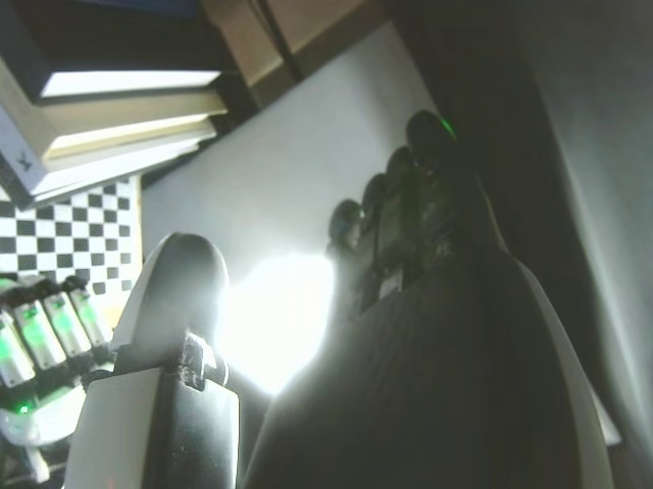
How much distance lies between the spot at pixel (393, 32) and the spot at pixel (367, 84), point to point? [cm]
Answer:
4.9
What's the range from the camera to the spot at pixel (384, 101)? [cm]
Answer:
29.4
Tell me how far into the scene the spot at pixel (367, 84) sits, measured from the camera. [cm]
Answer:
29.2
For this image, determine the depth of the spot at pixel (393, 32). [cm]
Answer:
28.8
